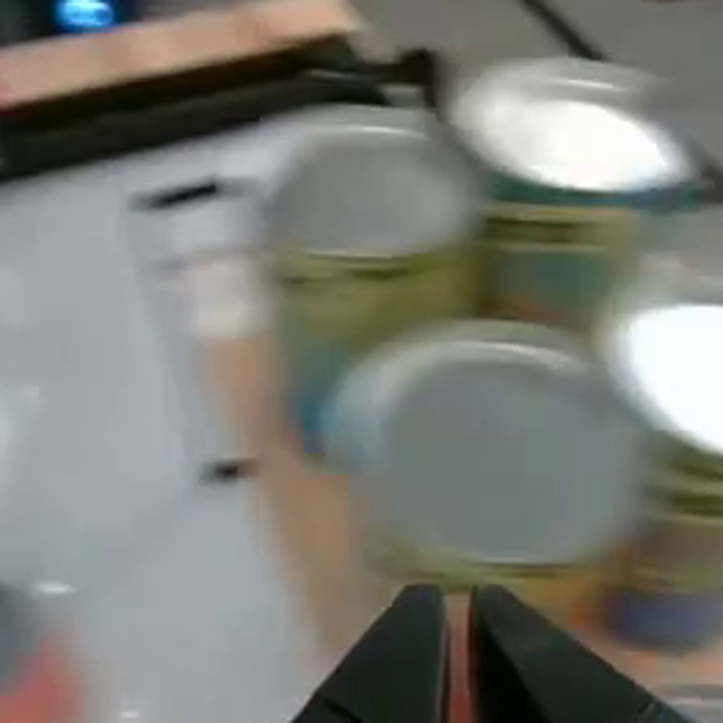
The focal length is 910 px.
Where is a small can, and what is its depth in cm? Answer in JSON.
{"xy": [591, 180], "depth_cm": 25.9}
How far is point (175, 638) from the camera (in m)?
0.44
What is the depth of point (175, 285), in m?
0.59
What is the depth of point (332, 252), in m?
0.24
